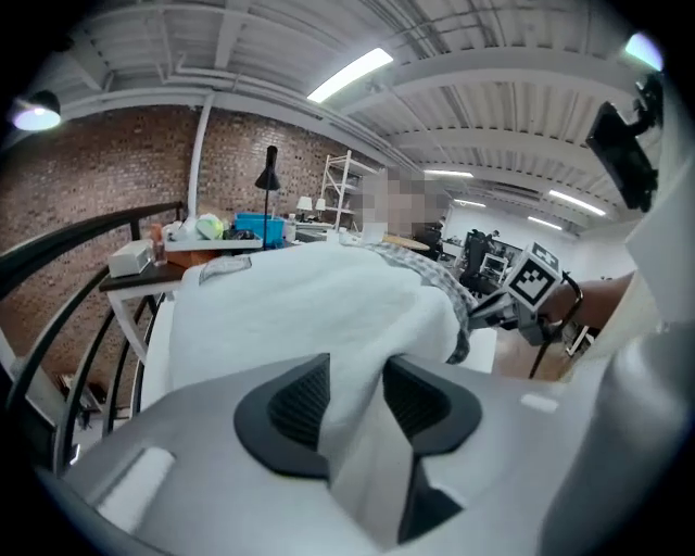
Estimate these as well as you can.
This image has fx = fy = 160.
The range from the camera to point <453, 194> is 504.2cm.
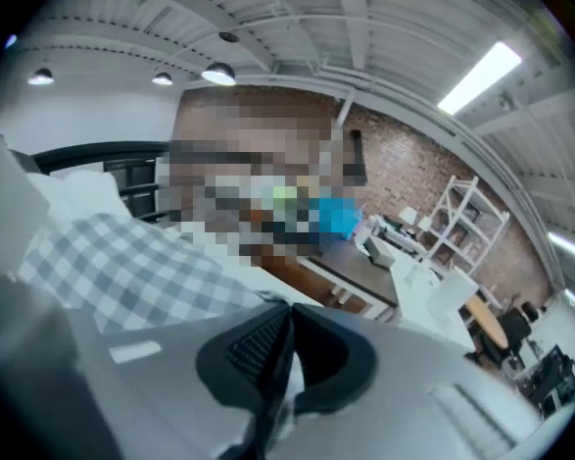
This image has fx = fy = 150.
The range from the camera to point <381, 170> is 211.2cm.
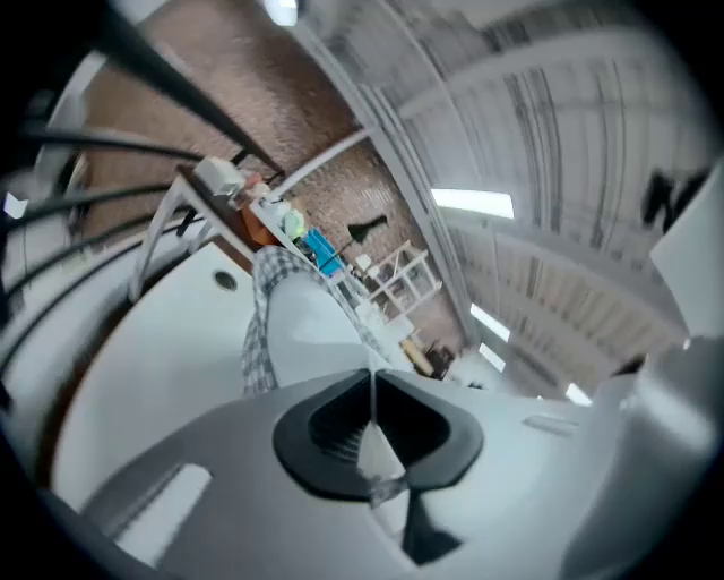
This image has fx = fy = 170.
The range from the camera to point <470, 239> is 303.0cm.
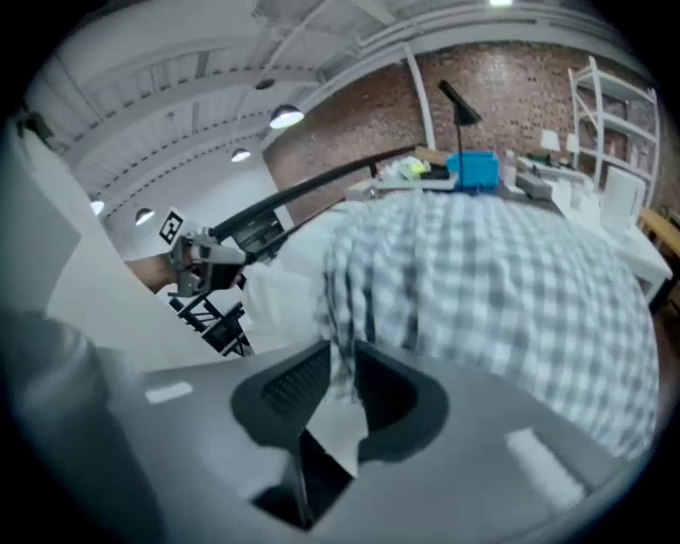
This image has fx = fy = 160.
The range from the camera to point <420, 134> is 198.4cm.
